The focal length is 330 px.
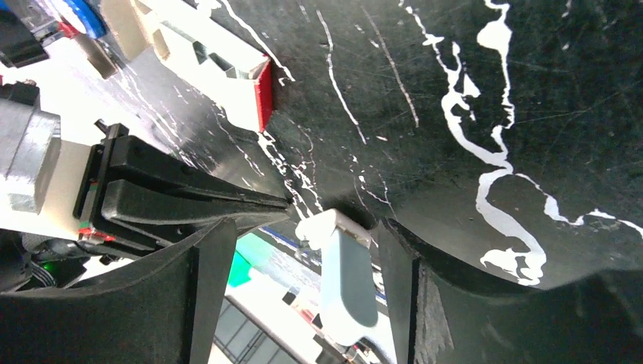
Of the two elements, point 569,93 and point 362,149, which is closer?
point 569,93

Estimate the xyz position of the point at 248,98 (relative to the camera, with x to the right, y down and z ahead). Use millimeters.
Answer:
(-31, -36, 137)

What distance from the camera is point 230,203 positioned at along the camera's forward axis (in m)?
0.234

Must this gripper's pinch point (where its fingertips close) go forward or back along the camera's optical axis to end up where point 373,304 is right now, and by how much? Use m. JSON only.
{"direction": "forward", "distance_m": 0.019}

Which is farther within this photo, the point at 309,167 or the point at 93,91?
the point at 93,91

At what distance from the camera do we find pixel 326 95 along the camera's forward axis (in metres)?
0.128

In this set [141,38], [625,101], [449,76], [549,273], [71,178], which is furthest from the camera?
[71,178]

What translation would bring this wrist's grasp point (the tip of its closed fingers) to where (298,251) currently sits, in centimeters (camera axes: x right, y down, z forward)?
(-1.9, 5.6, 21.7)

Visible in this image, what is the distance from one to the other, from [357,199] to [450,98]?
0.093 m

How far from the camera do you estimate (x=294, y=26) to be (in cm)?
11.0

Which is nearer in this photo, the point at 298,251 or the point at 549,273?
the point at 549,273

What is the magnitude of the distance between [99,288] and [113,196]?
13.4 cm

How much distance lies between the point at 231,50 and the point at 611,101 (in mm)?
123

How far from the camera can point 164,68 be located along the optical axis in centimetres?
21.4

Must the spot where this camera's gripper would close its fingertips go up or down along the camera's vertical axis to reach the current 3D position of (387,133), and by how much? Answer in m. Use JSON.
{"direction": "up", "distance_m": 0.037}

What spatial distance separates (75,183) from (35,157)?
47mm

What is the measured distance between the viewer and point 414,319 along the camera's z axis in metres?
0.095

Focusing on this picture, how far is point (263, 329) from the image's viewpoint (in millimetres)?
2494

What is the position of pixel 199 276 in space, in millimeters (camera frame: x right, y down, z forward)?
(-40, 29, 106)

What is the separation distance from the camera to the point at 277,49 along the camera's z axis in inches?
4.94

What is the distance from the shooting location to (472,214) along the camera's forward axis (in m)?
0.126

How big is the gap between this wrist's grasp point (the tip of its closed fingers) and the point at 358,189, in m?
0.037

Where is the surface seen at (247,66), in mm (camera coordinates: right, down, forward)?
(-30, -47, 130)

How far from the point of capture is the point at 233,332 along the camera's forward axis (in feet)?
8.855

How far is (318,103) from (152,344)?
0.100 m

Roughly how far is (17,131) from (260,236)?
34.2 cm

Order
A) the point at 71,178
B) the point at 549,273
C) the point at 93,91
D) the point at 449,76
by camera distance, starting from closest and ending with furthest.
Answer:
the point at 449,76 < the point at 549,273 < the point at 71,178 < the point at 93,91
